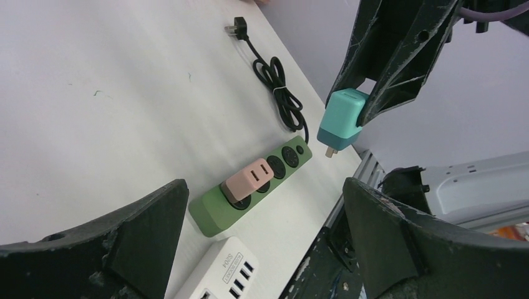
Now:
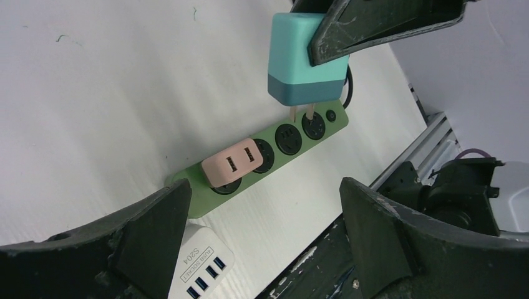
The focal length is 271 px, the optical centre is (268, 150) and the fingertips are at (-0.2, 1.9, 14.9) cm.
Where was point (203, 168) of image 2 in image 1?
[227, 185]
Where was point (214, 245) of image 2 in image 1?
[242, 251]
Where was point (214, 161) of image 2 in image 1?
[242, 174]
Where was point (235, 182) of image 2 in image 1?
[247, 199]
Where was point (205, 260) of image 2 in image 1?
[238, 263]
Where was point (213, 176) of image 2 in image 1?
[238, 189]
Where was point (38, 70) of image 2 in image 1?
[81, 117]
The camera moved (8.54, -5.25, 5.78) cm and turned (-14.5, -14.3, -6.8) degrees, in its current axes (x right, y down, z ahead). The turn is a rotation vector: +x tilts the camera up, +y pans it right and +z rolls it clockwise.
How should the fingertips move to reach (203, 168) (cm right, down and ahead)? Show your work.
Same point in image 1: (227, 185)
Lens distortion: small
Corrected for the turn = (227, 185) rotated by (14.5, 14.3, 6.8) degrees = (296, 115)
Shift in x = 296 - 203 = 93 px
Pixels from centre = 296 - 268 = 28 px
Depth = (focal length · move right - pixels from centre · move ahead) / shift = (271 · 8.54 - 28 · 5.78) / 93 = (2314.34 - 161.84) / 93 = 2152.5 / 93 = 23.1 cm
Right of the camera = (x - centre x) · depth / focal length = (203 - 268) · 23.1 / 271 = -5.5 cm
Down from the camera = (y - centre y) · depth / focal length = (168 - 150) · 23.1 / 271 = 1.5 cm
From the fingertips = (right, down, depth) - fingertips = (-5.5, 1.5, 23.1) - (-0.2, 1.9, 14.9) = (-5.3, -0.4, 8.2) cm
If I closed now, would that point be between the fingertips? no
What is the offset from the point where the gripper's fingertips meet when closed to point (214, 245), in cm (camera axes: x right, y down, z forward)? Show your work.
Same point in image 1: (242, 251)
Lens distortion: small
Corrected for the turn = (242, 251) rotated by (14.5, 14.3, 6.8) degrees = (303, 179)
Shift in x = 303 - 214 = 89 px
Pixels from centre = 303 - 268 = 35 px
Depth = (focal length · move right - pixels from centre · move ahead) / shift = (271 · 8.54 - 35 · 5.78) / 89 = (2314.34 - 202.3) / 89 = 2112.04 / 89 = 23.7 cm
Right of the camera = (x - centre x) · depth / focal length = (214 - 268) · 23.7 / 271 = -4.7 cm
Down from the camera = (y - centre y) · depth / focal length = (245 - 150) · 23.7 / 271 = 8.3 cm
From the fingertips = (right, down, depth) - fingertips = (-4.7, 8.3, 23.7) - (-0.2, 1.9, 14.9) = (-4.5, 6.4, 8.8) cm
If I closed now, would that point be between the fingertips? no
